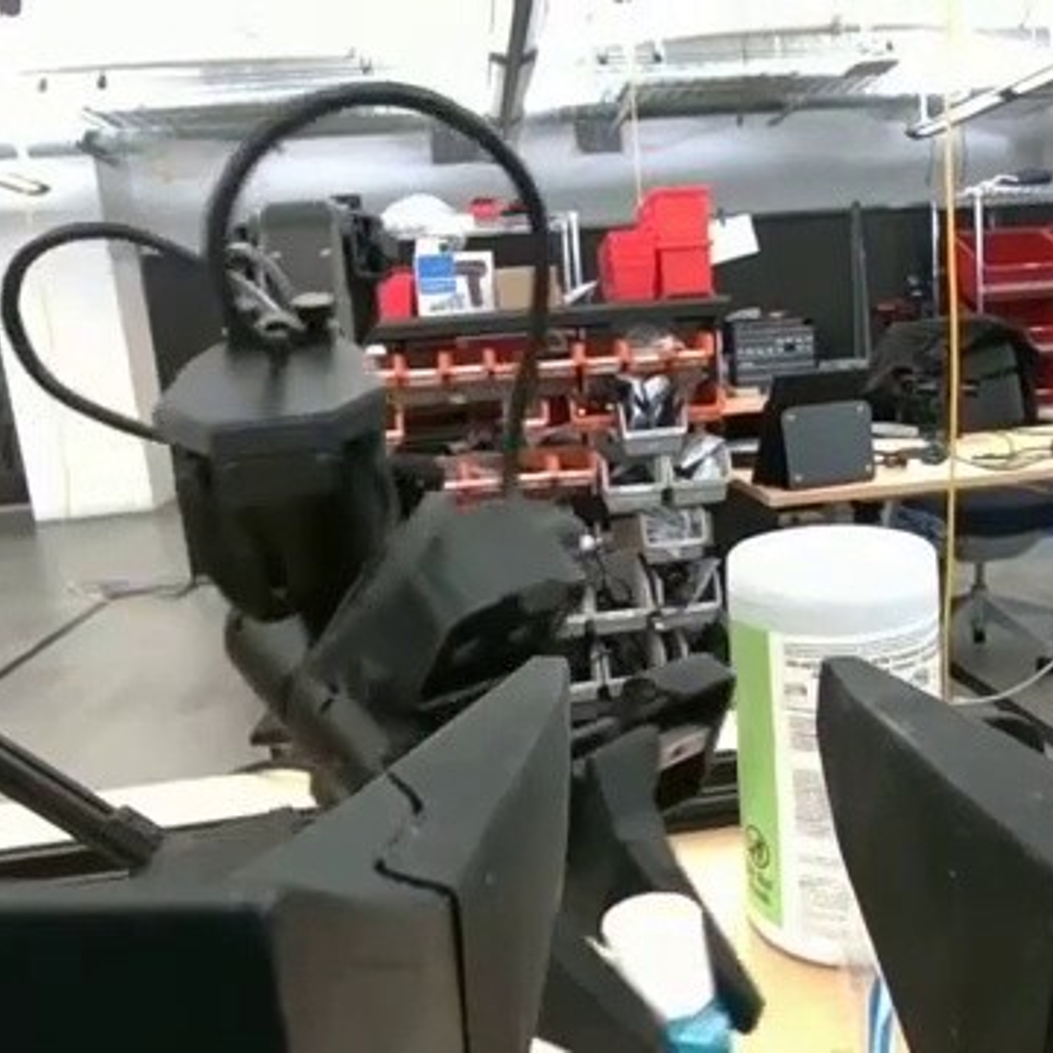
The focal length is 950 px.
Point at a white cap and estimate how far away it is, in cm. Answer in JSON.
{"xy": [650, 922], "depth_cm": 22.7}
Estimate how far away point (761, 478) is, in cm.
222.5
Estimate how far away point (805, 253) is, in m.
5.025
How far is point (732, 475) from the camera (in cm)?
227.3
